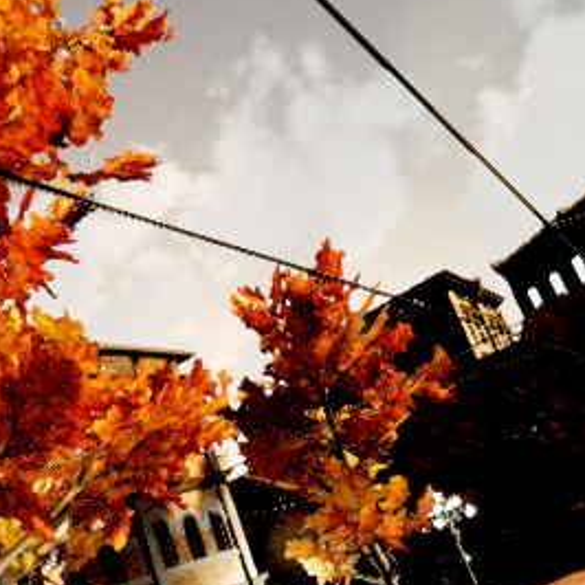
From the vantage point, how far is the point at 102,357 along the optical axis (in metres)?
17.3

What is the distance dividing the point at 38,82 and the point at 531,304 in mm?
33934

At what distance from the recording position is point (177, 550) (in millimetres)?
15862

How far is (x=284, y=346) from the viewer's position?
53.6 ft

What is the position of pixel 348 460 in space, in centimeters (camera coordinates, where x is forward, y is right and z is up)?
(1672, 142, -420)

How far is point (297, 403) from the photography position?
53.2 ft

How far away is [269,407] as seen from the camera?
609 inches

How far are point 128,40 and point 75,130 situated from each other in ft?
5.99

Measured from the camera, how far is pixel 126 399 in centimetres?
810

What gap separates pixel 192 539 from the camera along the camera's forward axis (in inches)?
657

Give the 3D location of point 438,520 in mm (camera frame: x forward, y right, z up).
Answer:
(16380, 3619, -5632)

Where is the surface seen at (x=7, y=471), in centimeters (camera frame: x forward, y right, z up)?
(648, -258, -169)

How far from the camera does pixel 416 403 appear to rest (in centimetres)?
3297

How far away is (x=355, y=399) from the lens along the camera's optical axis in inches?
651
